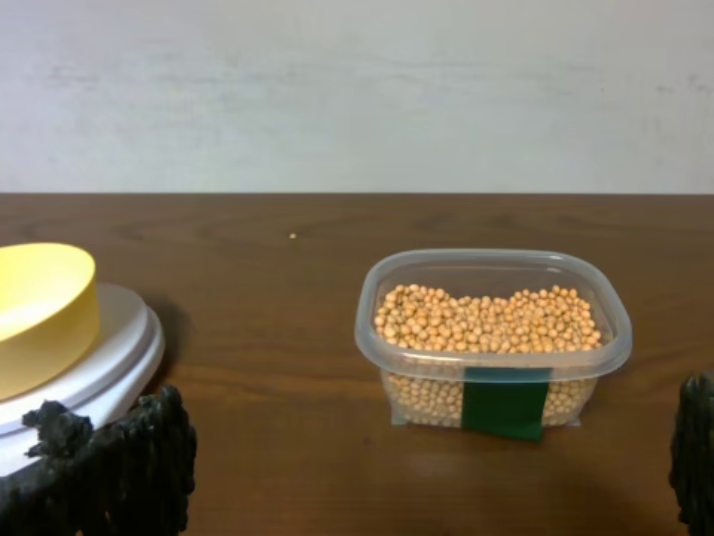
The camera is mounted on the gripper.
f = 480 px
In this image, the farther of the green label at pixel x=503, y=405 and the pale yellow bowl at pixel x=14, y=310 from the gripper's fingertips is the pale yellow bowl.
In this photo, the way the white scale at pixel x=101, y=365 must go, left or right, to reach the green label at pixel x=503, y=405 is right.
